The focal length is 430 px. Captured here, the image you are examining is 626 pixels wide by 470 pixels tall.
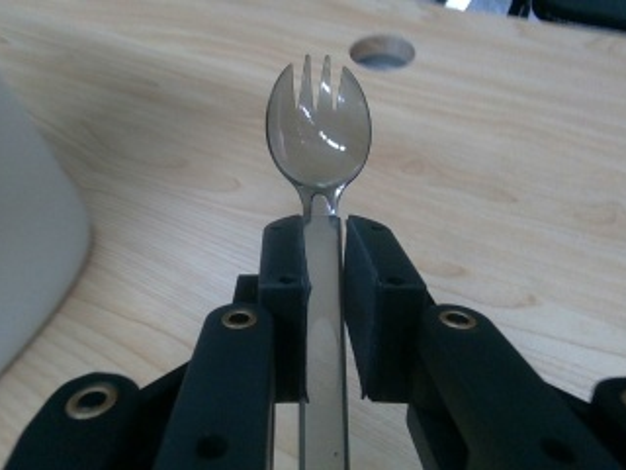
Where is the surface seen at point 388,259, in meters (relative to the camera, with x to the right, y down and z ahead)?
(0.014, 0.005, 0.082)

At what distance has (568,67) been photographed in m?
0.315

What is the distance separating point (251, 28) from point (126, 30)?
4.57 inches

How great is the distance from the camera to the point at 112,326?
0.205 metres

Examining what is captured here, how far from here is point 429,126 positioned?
283 mm

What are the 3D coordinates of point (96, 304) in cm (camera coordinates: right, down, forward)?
(-11.2, 3.6, 21.2)

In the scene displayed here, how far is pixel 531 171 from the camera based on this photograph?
25.8 cm

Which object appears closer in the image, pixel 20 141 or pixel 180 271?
pixel 20 141

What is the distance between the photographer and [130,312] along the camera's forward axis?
0.209 metres

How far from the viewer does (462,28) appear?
350mm

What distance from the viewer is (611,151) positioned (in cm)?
26.6

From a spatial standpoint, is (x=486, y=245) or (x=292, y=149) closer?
(x=292, y=149)

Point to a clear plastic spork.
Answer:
[319,122]

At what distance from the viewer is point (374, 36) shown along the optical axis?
349mm

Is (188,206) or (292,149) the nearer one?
(292,149)

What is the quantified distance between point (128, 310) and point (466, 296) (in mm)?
168

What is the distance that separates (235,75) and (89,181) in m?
0.137

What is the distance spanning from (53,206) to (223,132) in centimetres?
12.5
